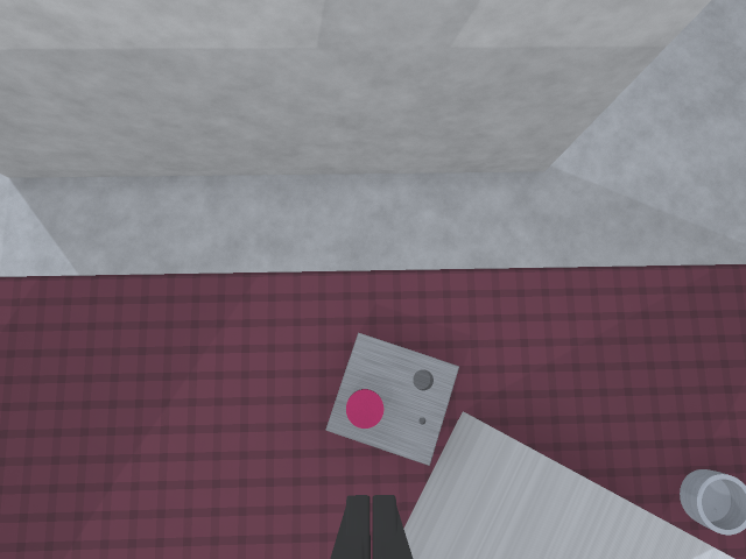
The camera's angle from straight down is 9°.
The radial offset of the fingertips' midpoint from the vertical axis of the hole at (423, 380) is 4.5 centimeters.
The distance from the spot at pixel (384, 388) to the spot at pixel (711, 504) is 20.6 centimeters.
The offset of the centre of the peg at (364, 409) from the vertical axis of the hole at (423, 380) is 3.7 centimeters.
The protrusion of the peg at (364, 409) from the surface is 0.8 centimeters.
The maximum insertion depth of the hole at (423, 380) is 1.3 centimeters.
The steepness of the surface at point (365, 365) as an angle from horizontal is 0°.
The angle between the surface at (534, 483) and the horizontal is 51°.
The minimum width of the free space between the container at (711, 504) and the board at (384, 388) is 14.9 centimeters.
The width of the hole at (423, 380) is 1.2 centimeters.
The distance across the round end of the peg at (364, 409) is 2.1 centimeters.
